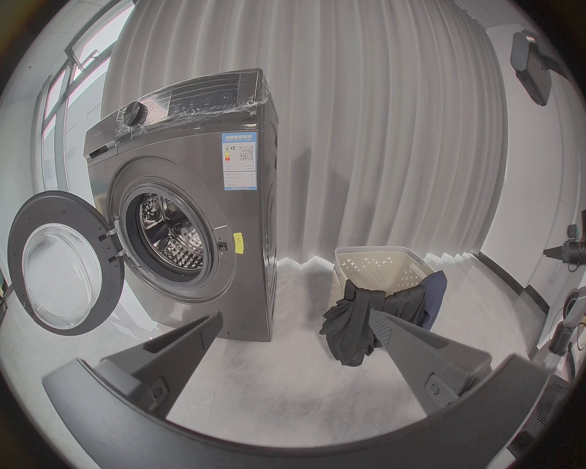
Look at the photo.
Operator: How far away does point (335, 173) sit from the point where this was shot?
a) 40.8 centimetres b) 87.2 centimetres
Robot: b) 87.2 centimetres
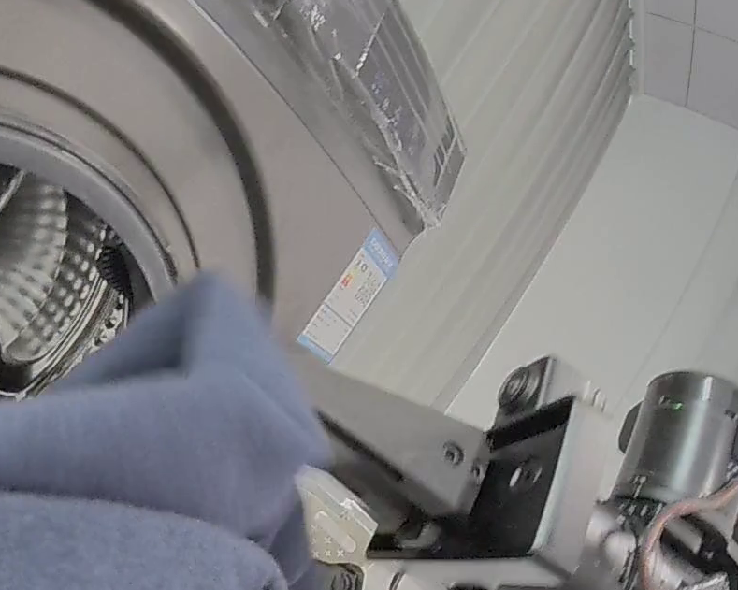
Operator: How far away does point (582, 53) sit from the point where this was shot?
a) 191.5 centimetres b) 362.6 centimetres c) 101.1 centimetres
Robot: a) 191.5 centimetres
